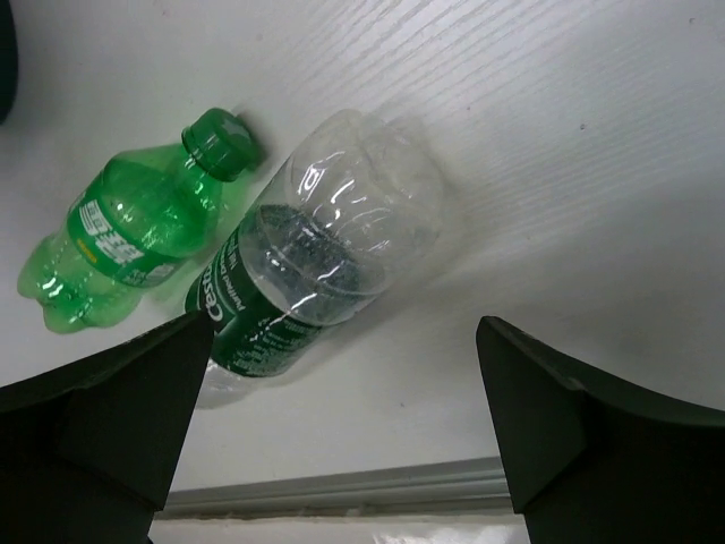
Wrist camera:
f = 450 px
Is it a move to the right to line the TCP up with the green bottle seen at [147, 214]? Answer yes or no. no
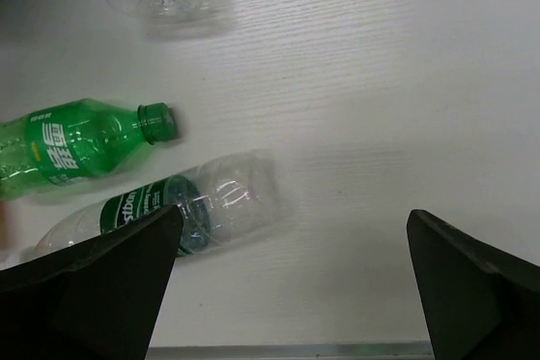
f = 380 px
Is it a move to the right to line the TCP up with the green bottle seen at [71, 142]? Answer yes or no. no
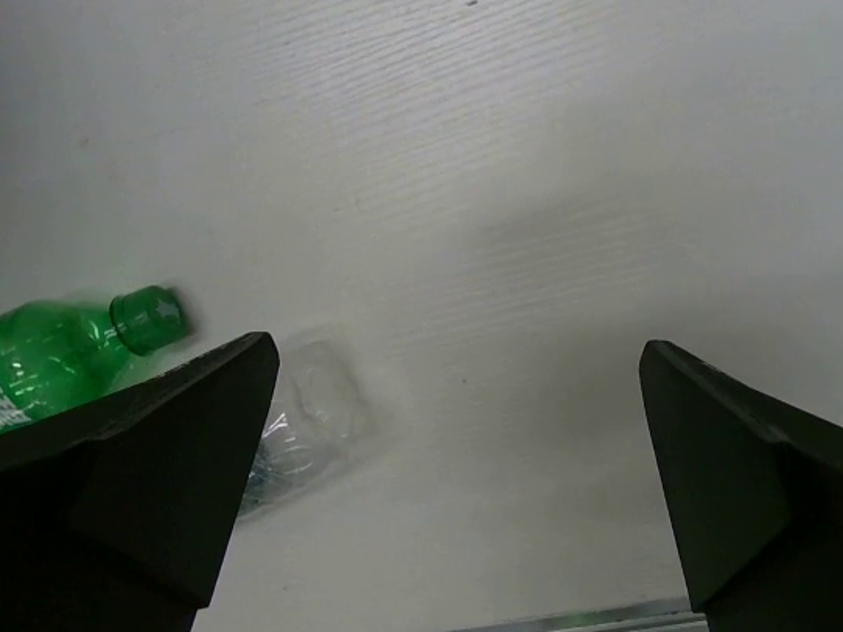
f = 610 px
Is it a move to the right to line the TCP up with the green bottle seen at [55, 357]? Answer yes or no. no
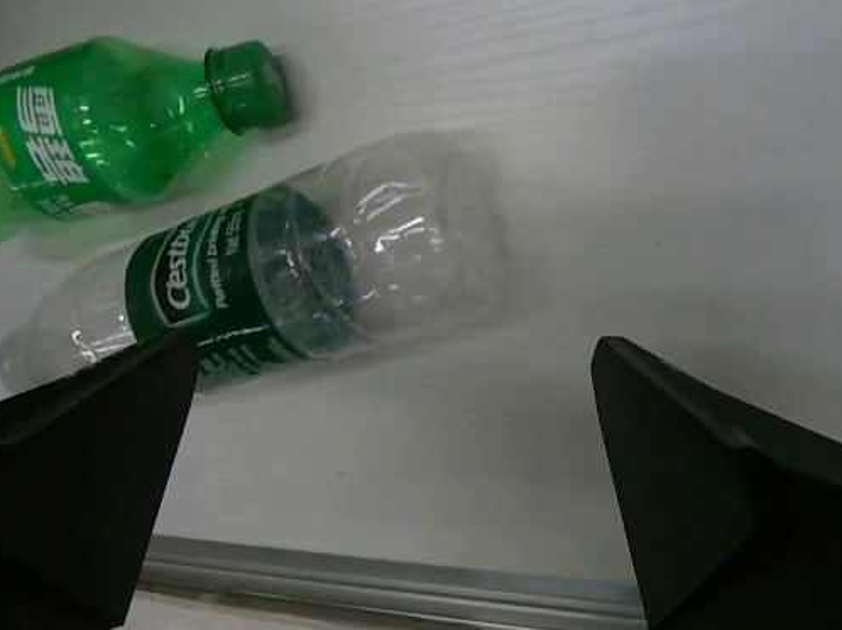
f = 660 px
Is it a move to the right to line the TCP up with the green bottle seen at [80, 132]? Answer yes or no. no
